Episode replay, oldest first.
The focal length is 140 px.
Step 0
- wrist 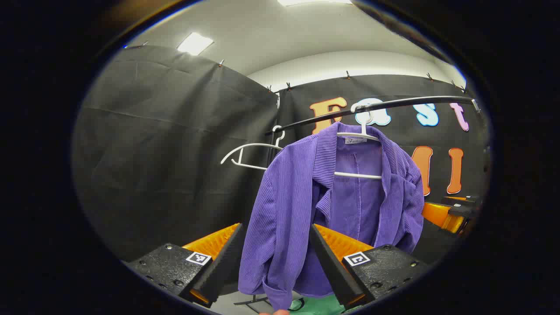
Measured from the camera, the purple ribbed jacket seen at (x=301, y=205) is 0.23 metres away.
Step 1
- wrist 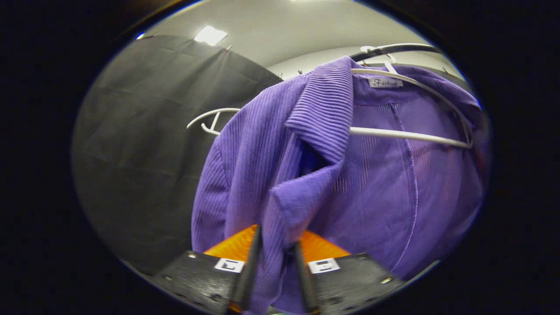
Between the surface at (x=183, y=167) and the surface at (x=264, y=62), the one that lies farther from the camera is the surface at (x=264, y=62).
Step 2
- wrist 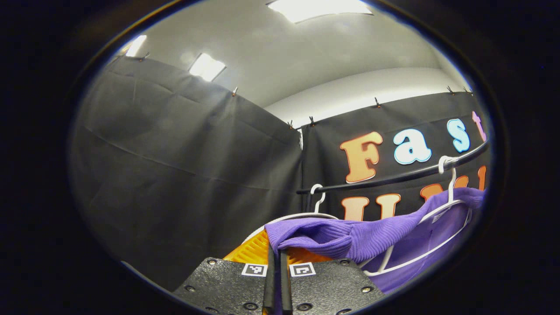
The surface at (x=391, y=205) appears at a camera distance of 0.48 metres.
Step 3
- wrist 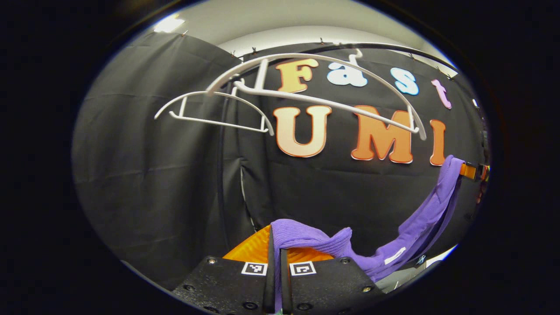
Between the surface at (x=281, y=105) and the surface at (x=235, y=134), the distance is 0.39 metres.
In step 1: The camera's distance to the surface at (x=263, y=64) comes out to 2.39 metres.
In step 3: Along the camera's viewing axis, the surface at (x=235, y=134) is 0.93 metres out.
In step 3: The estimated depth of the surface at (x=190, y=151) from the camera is 0.61 metres.
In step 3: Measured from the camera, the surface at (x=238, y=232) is 0.82 metres away.
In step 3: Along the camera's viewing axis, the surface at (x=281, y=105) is 0.75 metres out.
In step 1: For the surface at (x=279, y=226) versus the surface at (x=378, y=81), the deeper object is the surface at (x=378, y=81).
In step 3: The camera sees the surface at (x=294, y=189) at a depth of 0.82 metres.
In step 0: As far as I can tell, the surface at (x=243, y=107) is 0.94 metres from the camera.
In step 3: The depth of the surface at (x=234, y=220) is 0.83 metres.
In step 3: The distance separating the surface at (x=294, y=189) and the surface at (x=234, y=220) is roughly 0.47 metres.
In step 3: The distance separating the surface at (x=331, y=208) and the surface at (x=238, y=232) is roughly 0.65 metres.
